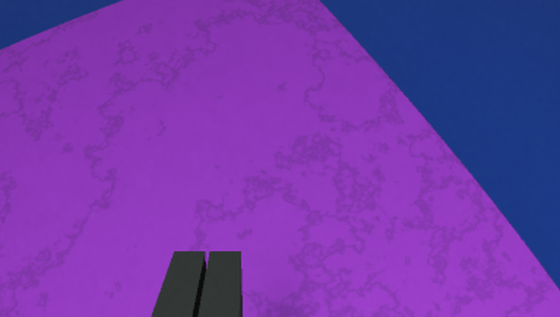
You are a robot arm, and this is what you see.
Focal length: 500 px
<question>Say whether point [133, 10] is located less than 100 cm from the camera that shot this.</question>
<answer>yes</answer>
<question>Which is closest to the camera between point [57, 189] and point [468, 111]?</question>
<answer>It's point [57, 189].</answer>
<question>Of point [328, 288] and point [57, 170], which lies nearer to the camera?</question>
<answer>Point [328, 288] is closest.</answer>
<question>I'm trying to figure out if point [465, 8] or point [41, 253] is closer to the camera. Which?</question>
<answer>The nearer one is point [41, 253].</answer>
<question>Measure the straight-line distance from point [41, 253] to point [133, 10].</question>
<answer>About 33.5 cm, straight-line.</answer>
